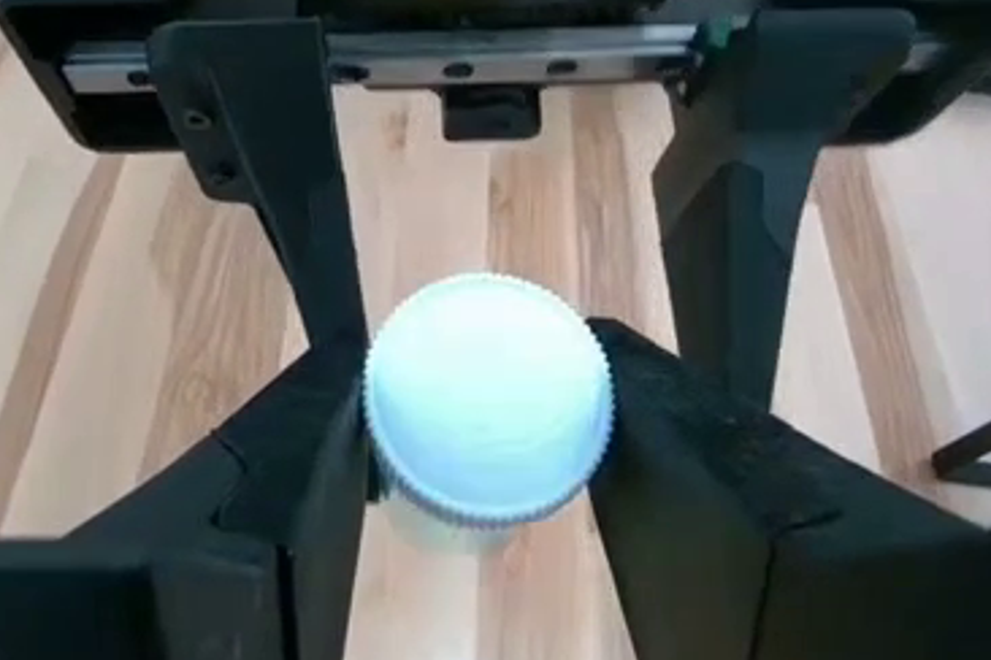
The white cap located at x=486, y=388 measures 26 mm across.
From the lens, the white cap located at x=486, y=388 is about 92 mm away.
